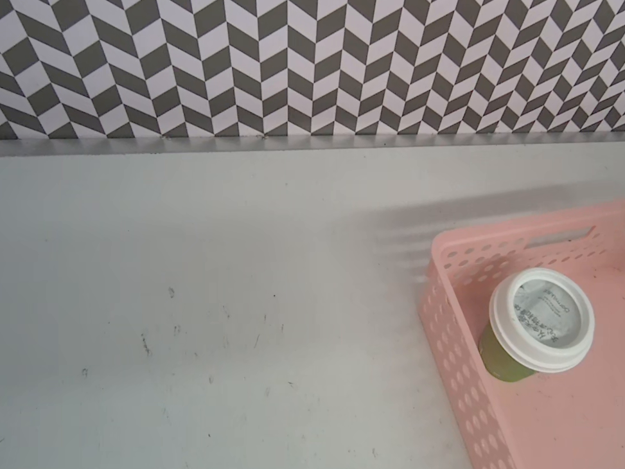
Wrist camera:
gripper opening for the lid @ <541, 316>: 7.3 centimeters
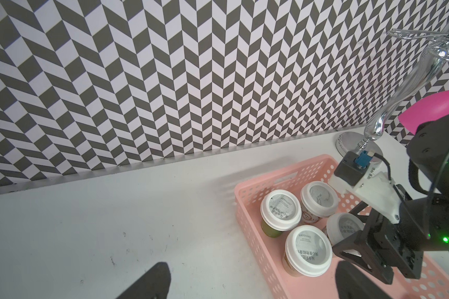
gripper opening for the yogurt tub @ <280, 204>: 6.9 centimeters
